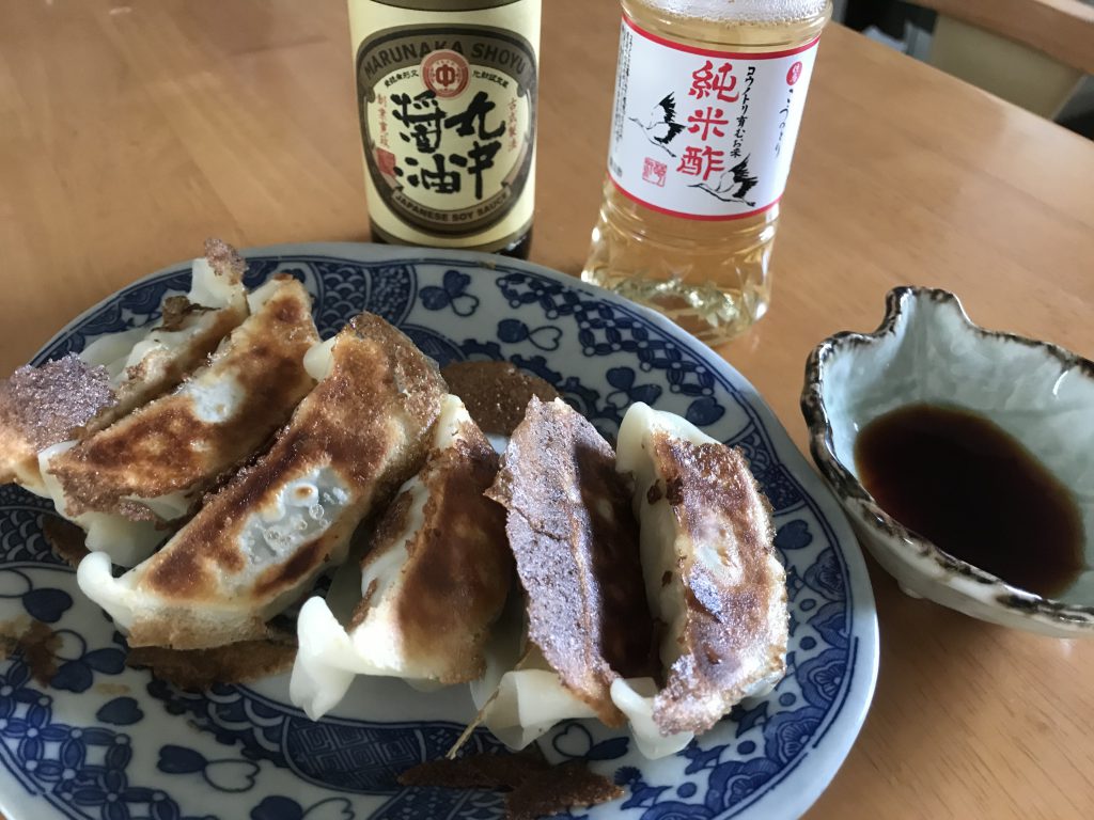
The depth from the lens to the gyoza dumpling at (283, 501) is 277 millimetres.
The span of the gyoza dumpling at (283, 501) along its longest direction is 93 millimetres.
